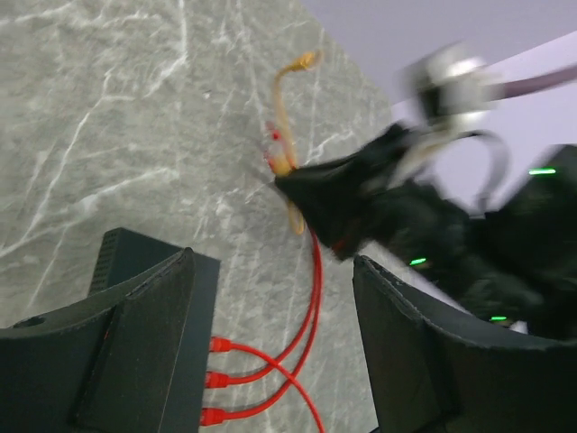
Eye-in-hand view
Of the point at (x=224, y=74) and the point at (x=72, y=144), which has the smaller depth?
the point at (x=72, y=144)
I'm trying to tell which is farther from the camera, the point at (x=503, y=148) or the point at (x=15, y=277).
the point at (x=503, y=148)
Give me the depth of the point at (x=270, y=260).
16.5 inches
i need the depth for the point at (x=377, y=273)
4.6 inches
